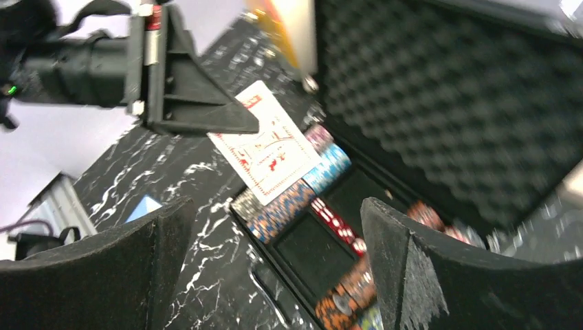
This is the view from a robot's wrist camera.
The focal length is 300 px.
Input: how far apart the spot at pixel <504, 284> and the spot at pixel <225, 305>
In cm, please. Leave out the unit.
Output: 42.1
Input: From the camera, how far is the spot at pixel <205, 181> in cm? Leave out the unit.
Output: 53.1
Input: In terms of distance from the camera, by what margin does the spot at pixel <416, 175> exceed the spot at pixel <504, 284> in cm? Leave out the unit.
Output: 31.7
